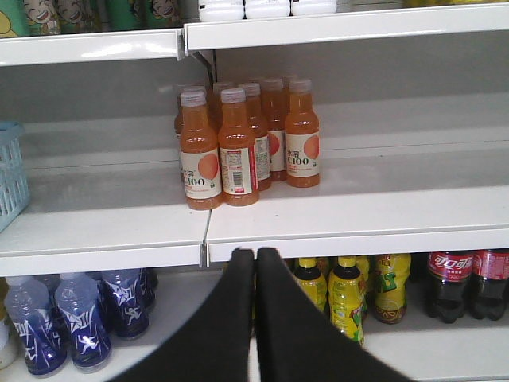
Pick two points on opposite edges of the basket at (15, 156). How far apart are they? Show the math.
Real size ≈ 16.9 cm
Opposite edges: (15, 122), (15, 219)
Size in pixels = 219 - 122 = 97 px
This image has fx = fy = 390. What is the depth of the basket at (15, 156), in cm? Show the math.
Depth = focal length × real size / size in pixels = 390 × 16.9 / 97 = 67.9 cm
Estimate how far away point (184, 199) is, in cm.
73.1
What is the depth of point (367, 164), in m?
0.840
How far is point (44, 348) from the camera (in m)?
0.723
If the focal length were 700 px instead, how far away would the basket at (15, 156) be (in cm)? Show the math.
Depth = focal length × real size / size in pixels = 700 × 16.9 / 97 = 122.0 cm
